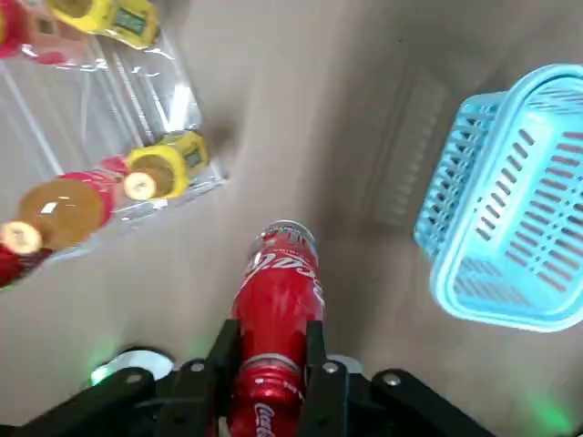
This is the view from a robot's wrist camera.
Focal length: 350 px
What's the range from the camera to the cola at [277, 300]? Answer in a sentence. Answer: Along the camera's viewing axis, the cola at [277, 300] is 15 centimetres out.
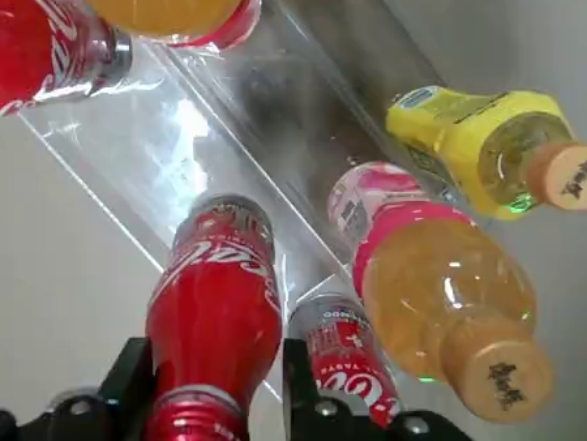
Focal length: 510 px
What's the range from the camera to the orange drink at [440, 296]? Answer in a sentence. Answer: Along the camera's viewing axis, the orange drink at [440, 296] is 20 centimetres out.
